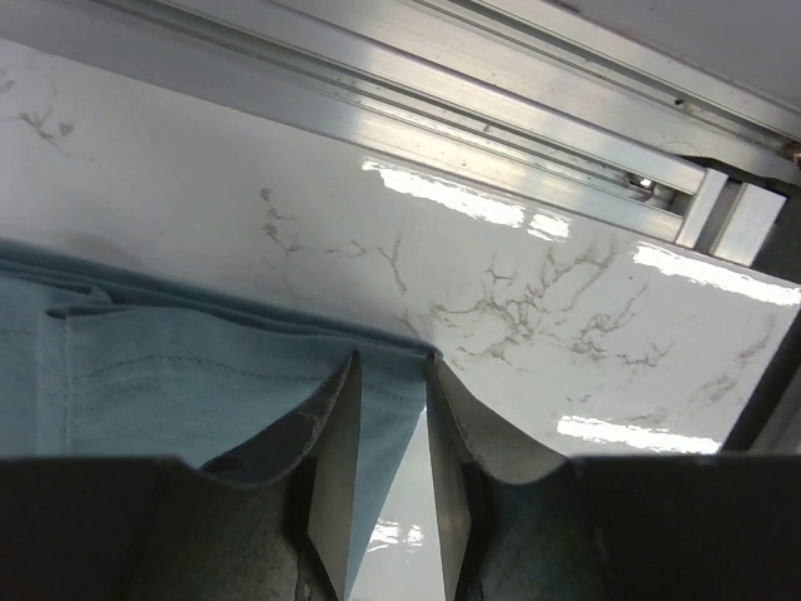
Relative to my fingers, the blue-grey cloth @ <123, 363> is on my left.
